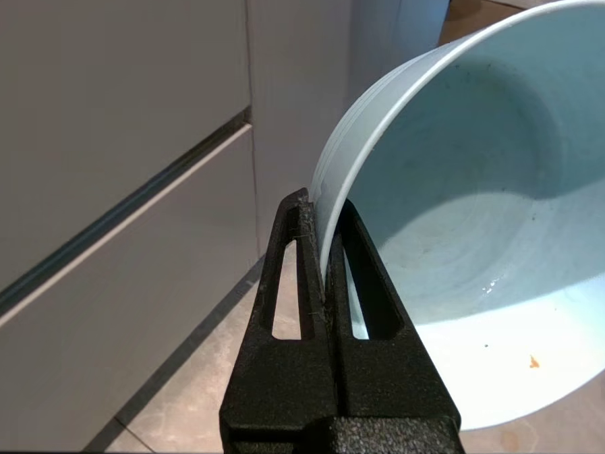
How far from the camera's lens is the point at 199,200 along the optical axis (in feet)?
1.949

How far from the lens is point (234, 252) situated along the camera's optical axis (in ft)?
2.475

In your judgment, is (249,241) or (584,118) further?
(249,241)

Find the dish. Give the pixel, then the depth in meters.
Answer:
(520, 208), 0.212 meters

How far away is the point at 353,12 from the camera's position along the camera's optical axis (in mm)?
727

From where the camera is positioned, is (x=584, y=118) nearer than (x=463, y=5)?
Yes

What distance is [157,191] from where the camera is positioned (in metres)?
0.521

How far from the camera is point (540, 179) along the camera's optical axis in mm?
206

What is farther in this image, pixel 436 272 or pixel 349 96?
pixel 349 96

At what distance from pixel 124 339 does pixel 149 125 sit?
30.6 centimetres

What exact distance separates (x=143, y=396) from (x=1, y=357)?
15.80 inches

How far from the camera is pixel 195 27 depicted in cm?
44.6

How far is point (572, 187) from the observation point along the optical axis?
20.0cm

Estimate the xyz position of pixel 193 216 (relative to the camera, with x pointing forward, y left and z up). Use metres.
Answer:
(0.598, 0.151, 0.015)

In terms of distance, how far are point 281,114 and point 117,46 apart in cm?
32.9

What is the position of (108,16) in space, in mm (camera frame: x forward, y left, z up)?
(358, 164, 177)

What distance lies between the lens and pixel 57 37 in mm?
330

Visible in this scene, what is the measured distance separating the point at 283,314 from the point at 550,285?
683mm
